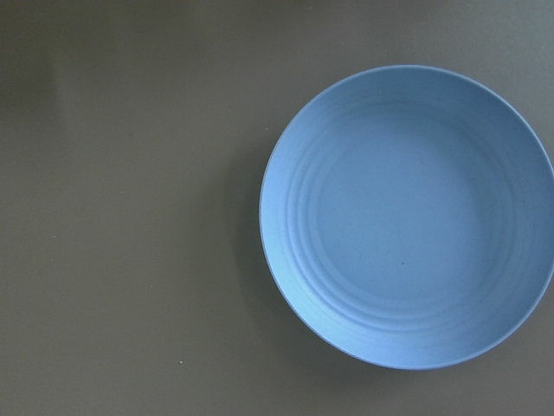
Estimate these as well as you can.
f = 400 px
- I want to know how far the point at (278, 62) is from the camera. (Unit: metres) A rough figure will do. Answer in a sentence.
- From the lens, the point at (278, 62) is about 0.32 m away.
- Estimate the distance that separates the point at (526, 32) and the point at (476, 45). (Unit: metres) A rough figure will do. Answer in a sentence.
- The estimated distance from the point at (476, 45) to the point at (526, 32) is 0.04 m.
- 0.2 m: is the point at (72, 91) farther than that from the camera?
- Yep.
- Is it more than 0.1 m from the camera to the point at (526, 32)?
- Yep.
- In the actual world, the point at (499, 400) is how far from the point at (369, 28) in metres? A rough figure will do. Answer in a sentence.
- The segment joining the point at (499, 400) and the point at (369, 28) has a length of 0.31 m.
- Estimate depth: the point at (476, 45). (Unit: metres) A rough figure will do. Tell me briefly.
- The depth at the point at (476, 45) is 0.33 m.
